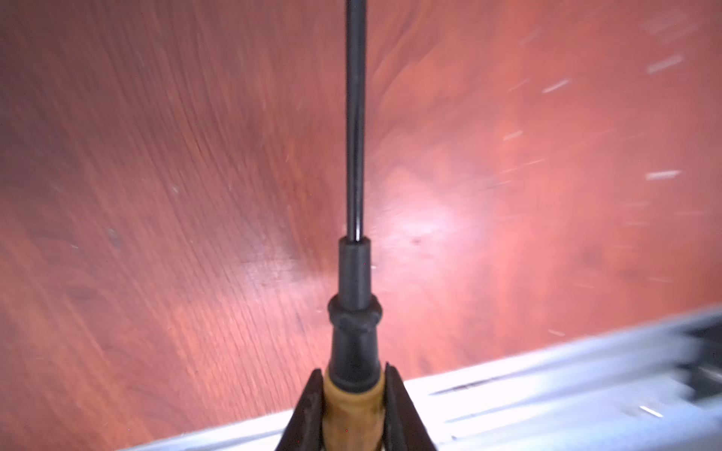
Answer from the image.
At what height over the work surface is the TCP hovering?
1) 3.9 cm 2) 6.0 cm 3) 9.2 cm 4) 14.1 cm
2) 6.0 cm
